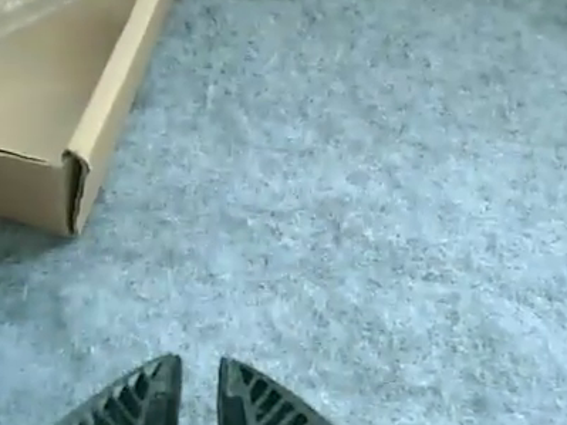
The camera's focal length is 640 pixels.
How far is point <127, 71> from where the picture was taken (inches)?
around 6.4 in

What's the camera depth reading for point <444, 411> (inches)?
around 7.3 in

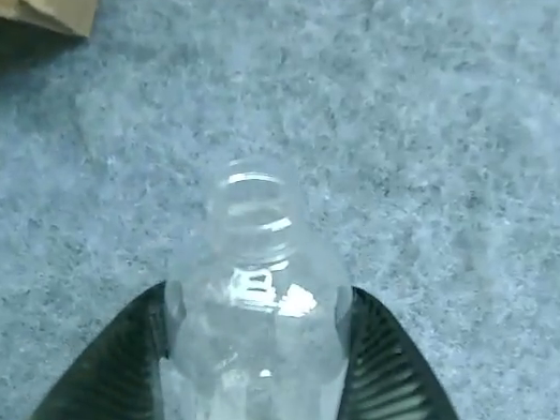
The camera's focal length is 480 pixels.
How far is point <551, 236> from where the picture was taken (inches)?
around 6.3 in

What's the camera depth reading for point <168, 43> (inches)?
around 5.5 in

